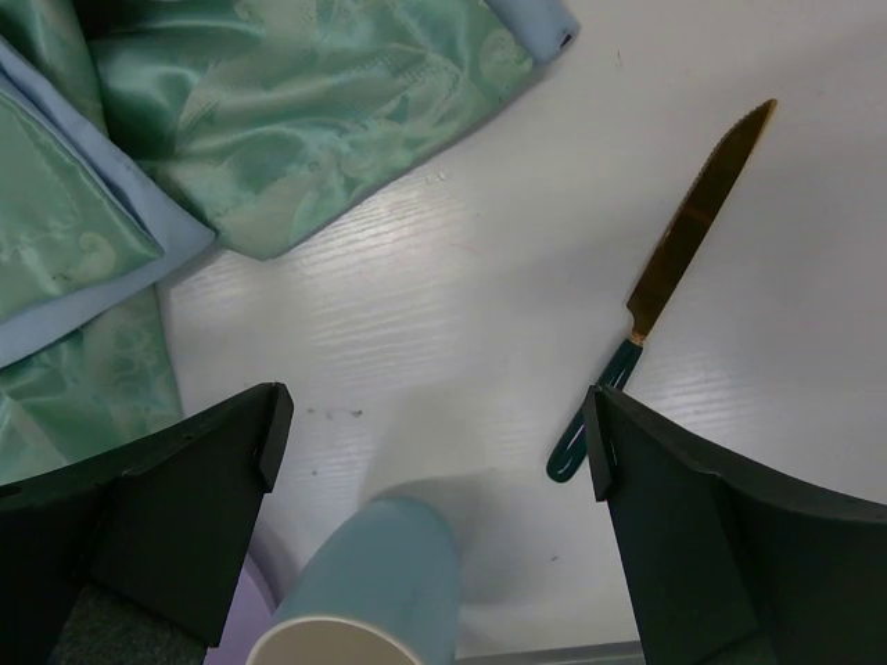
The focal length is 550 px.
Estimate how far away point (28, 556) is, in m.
0.064
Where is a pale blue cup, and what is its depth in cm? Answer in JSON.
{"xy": [383, 575], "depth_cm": 23.0}
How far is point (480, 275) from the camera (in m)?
0.263
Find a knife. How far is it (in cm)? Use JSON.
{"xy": [685, 234], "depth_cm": 24.3}
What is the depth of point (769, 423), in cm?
26.1
